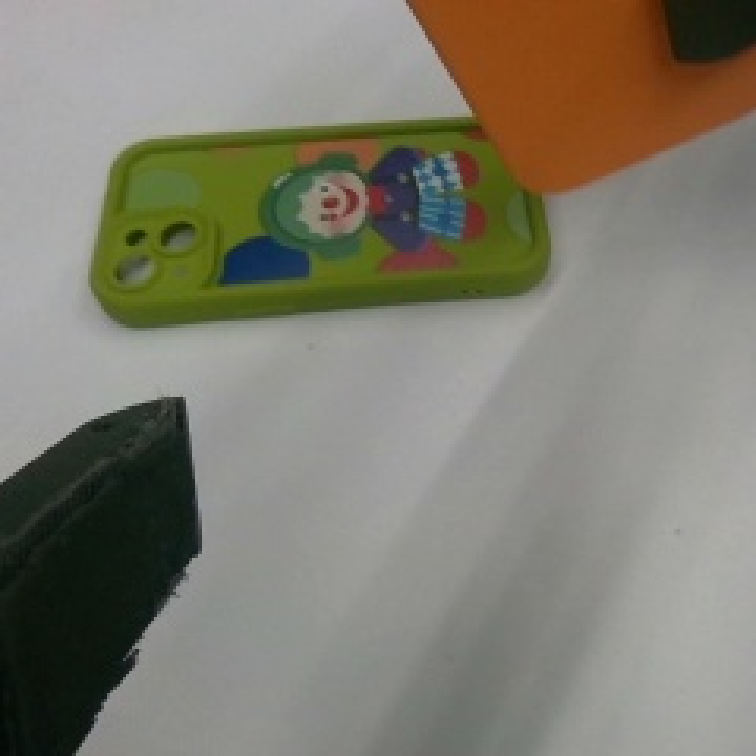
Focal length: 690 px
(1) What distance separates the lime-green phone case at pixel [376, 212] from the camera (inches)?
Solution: 9.2 inches
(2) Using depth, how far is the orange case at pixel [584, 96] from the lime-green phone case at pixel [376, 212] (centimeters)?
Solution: 9.6 centimeters
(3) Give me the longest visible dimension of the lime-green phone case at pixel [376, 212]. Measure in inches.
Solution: 5.9 inches
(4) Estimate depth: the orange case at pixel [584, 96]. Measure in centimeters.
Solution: 16.0 centimeters
